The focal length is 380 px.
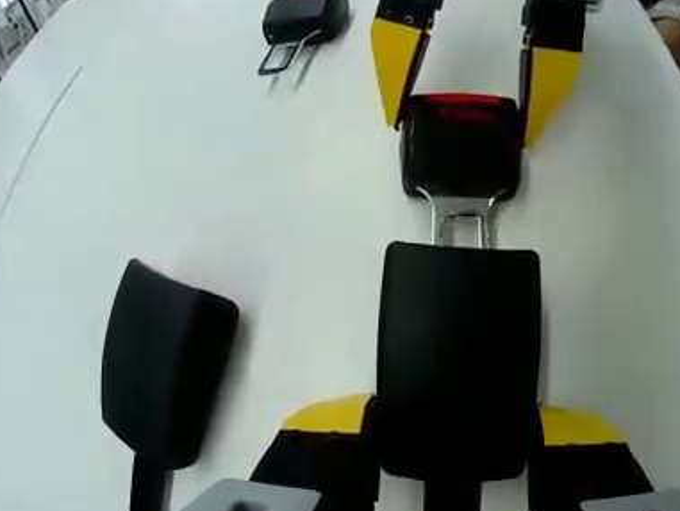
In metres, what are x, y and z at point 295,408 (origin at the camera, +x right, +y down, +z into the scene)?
(-0.021, 0.060, 0.143)

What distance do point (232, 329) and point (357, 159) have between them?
9.7cm

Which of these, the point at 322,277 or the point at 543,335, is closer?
the point at 543,335

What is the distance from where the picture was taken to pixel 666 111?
0.146 metres

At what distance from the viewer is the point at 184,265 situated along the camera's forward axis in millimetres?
180

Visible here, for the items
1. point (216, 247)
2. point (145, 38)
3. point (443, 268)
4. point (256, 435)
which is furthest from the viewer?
point (145, 38)

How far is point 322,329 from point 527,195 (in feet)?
0.348

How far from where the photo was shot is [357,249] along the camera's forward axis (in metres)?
0.161

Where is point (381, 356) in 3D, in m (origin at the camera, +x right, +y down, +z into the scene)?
(0.012, 0.032, 0.116)

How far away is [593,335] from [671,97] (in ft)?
0.550

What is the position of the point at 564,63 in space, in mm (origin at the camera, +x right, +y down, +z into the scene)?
(86, -78, 117)

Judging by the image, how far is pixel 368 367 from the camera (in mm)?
142

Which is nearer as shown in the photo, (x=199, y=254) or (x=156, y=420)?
(x=156, y=420)

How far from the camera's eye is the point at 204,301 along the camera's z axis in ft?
0.456

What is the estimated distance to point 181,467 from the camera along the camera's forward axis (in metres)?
0.135

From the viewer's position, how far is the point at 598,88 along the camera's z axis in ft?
0.535

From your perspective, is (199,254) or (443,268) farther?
(199,254)

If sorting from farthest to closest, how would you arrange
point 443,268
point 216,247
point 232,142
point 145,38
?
point 145,38 → point 232,142 → point 216,247 → point 443,268

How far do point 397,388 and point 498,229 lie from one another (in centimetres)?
8.1

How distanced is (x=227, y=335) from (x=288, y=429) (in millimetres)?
69

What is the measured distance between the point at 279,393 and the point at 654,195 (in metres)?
0.194

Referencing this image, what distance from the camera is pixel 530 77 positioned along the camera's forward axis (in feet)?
0.412

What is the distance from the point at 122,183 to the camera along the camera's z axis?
0.715 ft
